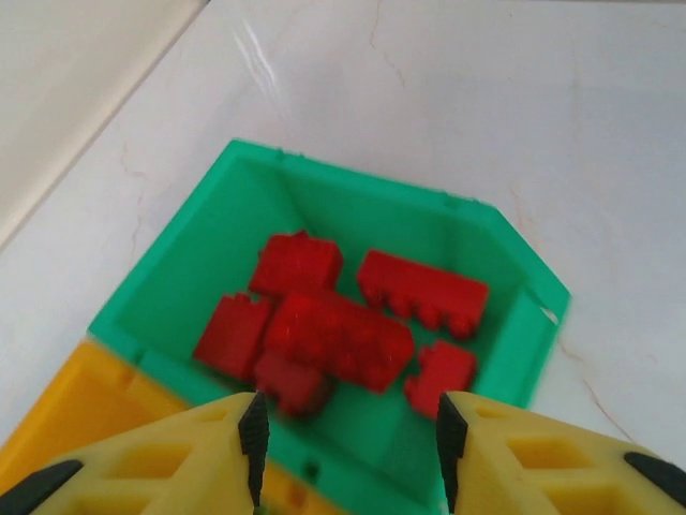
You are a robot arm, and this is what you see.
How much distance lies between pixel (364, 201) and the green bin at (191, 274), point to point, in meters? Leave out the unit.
0.094
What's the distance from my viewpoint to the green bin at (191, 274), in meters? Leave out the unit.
0.210
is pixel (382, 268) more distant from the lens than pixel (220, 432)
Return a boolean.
true
